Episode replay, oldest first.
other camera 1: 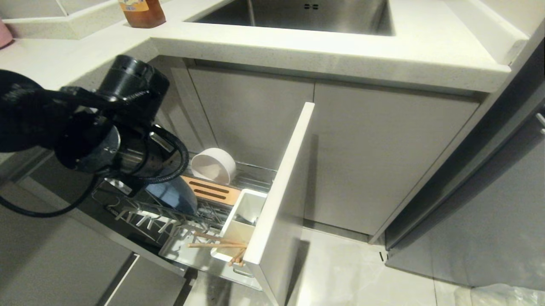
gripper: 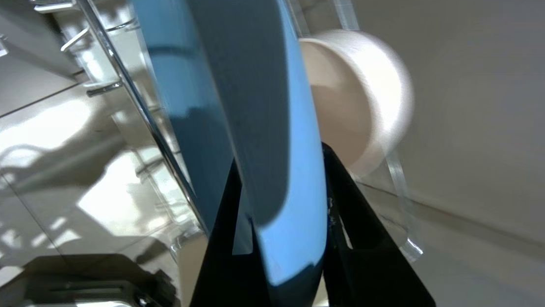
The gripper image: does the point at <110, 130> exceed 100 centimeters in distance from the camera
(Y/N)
N
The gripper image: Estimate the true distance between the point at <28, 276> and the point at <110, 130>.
Straight line: 39.1 centimeters.
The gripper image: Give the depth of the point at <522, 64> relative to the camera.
The depth is 25.7 centimeters.
